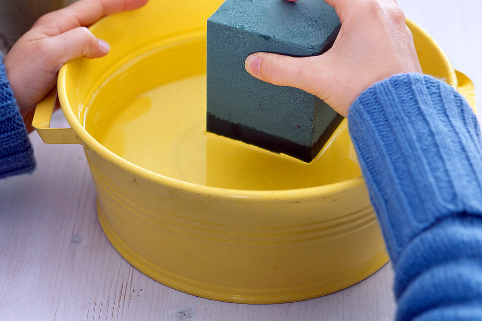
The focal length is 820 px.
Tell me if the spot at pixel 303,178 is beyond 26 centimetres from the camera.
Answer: yes
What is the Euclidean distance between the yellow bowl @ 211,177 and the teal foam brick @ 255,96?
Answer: 6.7 centimetres
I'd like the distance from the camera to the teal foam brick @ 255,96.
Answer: 57.4 centimetres
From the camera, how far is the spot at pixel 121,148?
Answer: 61.4 centimetres
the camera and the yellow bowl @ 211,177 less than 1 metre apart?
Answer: yes
